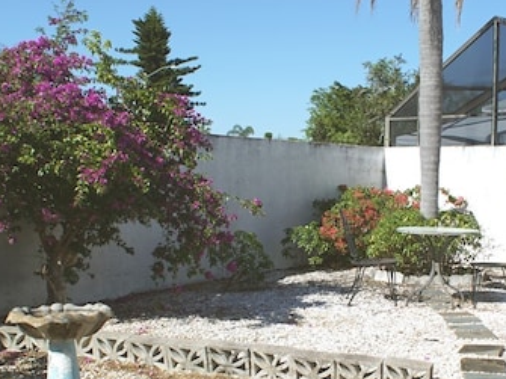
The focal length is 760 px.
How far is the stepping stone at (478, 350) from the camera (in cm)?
596.1
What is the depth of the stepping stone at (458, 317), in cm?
745.9
